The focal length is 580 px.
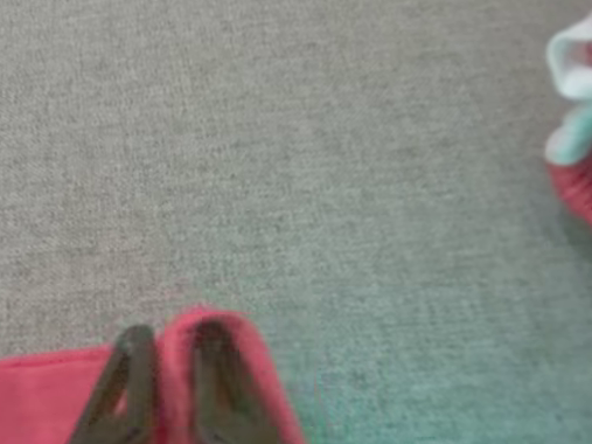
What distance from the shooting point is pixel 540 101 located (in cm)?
13.8

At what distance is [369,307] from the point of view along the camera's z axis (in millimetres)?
110

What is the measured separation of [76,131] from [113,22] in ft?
0.122

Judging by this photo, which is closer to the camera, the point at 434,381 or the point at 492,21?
the point at 434,381

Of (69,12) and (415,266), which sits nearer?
(415,266)

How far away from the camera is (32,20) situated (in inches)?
5.85

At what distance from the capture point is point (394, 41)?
0.146 m

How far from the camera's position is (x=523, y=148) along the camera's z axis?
0.431 feet

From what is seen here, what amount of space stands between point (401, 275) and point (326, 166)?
28mm

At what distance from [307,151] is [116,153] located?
0.041 m

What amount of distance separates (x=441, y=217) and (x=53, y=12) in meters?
0.112

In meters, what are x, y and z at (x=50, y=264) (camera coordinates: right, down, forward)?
(-0.048, 0.008, 0.108)

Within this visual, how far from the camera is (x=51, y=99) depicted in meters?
0.132

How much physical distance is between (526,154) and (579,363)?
4.4 cm

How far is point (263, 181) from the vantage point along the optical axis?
123 millimetres

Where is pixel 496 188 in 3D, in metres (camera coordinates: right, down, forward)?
(0.038, -0.006, 0.126)

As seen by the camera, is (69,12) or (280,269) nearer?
(280,269)

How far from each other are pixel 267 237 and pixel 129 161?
0.116 feet

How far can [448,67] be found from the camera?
143mm

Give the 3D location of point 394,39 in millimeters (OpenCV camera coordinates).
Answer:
(21, -42, 147)

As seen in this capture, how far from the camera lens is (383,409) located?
10.1cm
